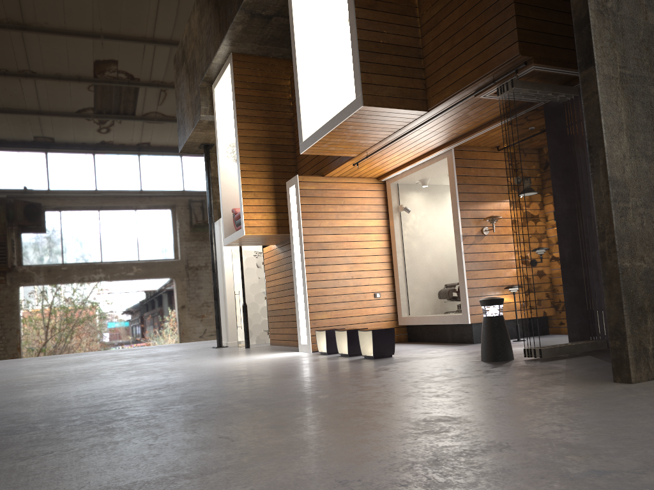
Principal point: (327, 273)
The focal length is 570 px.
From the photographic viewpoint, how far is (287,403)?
172 inches

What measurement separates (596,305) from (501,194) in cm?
320

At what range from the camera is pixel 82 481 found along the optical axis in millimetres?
2589

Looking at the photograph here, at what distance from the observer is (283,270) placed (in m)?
12.1

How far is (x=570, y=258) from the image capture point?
6.14 metres

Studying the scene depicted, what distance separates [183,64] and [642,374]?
1257 cm

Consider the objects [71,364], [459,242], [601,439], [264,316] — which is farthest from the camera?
[264,316]

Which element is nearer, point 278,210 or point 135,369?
point 135,369

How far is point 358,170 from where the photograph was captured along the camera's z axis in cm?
979

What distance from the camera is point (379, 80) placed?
6821 millimetres

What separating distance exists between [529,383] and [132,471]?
3.01 metres

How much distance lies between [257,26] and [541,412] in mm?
8741

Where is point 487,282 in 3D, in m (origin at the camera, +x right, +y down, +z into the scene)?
(2.48, 0.15, 8.72)

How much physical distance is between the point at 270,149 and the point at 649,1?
7.41 meters

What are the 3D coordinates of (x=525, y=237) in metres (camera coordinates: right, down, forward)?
(2.11, -0.38, 6.01)

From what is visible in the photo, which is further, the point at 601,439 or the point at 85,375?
the point at 85,375

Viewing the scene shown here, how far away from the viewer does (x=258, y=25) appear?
987 centimetres

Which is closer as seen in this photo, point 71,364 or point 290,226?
point 290,226

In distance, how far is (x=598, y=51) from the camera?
417 centimetres

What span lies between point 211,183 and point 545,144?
9.68 meters

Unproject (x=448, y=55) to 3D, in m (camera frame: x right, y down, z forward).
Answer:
(1.43, -2.56, 6.64)

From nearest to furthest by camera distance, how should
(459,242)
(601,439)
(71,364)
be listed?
(601,439)
(459,242)
(71,364)

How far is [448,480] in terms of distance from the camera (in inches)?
85.9
